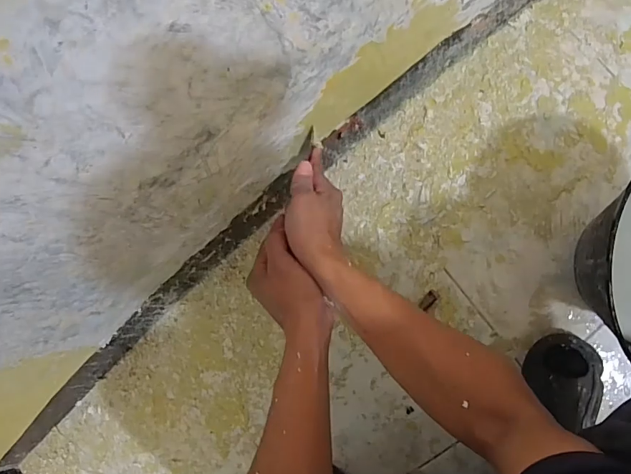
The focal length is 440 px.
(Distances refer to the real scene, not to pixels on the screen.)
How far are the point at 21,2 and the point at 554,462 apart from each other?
39.6cm

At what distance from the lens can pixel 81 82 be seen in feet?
0.71

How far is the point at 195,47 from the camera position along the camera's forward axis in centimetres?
26.0

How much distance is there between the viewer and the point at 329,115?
0.48 m

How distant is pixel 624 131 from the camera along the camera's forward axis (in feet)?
1.66

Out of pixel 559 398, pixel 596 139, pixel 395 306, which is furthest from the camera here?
pixel 596 139

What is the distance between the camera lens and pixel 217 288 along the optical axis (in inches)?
25.89

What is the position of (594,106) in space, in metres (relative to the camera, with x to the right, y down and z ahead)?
(0.399, -0.190, 0.520)

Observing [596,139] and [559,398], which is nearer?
[559,398]

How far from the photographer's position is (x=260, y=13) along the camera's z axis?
0.27 m

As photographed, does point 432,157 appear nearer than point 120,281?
No

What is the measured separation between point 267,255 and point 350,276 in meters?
0.09

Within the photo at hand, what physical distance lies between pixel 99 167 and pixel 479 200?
0.47m

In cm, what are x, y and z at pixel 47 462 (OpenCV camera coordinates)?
(-62.4, 51.6, 78.3)

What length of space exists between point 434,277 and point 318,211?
9.02 inches

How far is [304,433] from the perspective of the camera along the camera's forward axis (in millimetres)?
371

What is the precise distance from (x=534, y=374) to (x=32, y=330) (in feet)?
2.02

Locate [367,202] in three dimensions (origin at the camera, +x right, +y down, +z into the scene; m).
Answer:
(0.072, -0.047, 0.604)

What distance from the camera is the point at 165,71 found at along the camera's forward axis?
0.26 m

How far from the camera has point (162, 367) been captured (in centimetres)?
68.5

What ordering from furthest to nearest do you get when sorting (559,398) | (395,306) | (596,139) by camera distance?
1. (596,139)
2. (559,398)
3. (395,306)

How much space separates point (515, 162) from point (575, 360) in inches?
10.94
